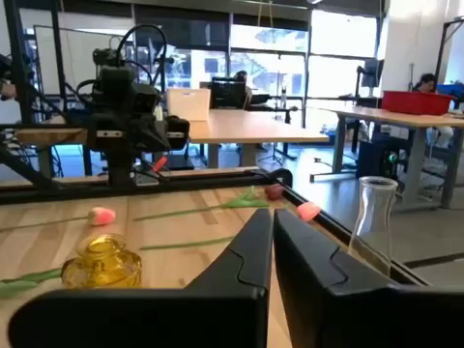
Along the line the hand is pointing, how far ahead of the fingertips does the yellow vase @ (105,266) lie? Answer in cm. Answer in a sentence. The approach depth from the fingertips to the yellow vase @ (105,266) is about 14.8 centimetres.
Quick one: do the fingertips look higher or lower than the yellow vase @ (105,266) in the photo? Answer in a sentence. In the photo, the fingertips appear higher than the yellow vase @ (105,266).
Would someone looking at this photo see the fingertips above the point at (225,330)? Yes.
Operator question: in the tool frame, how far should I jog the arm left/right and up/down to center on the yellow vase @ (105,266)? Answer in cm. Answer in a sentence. The in-plane displacement from the gripper axis to the yellow vase @ (105,266) amounts to 14.5 centimetres left and 13.1 centimetres down.
